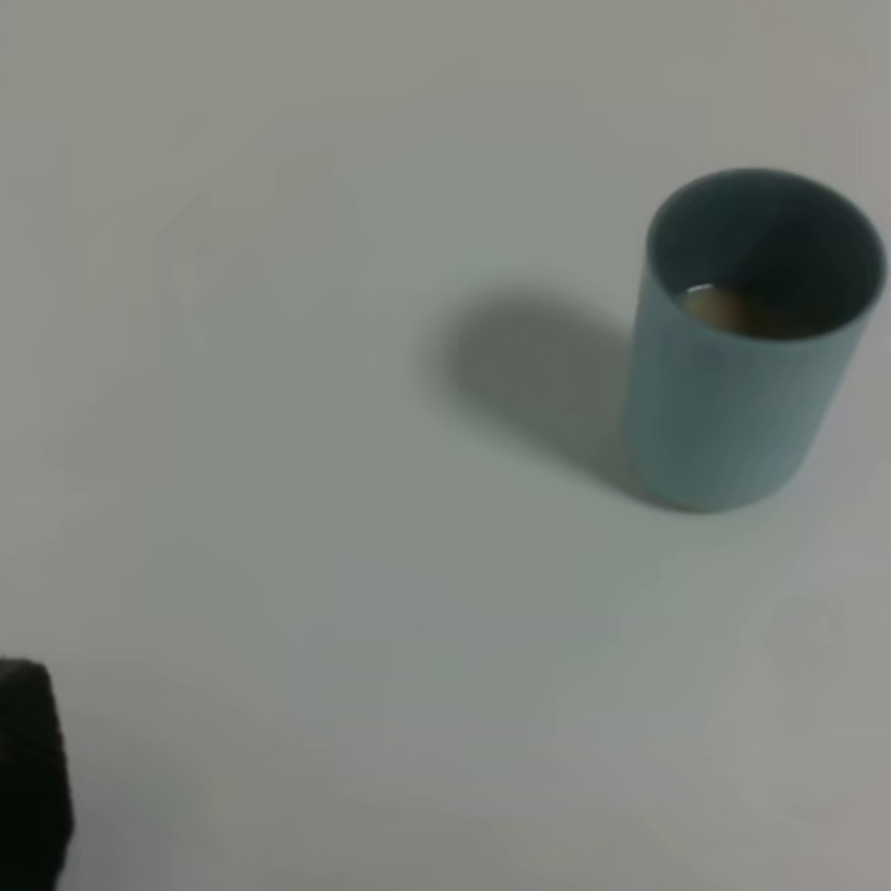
grip width for the teal cup located at (732, 387) = 6 cm
longest side of the teal cup located at (732, 387) = 11 cm
